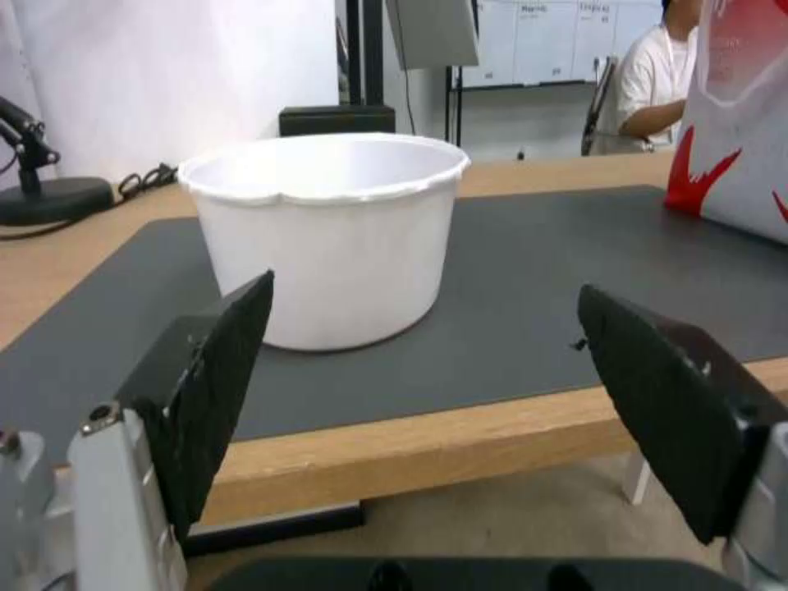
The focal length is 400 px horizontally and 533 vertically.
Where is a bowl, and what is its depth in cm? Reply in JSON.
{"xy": [328, 238], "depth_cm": 25.0}
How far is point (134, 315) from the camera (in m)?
0.338
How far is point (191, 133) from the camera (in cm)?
76.2
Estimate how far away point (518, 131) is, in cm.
312.2
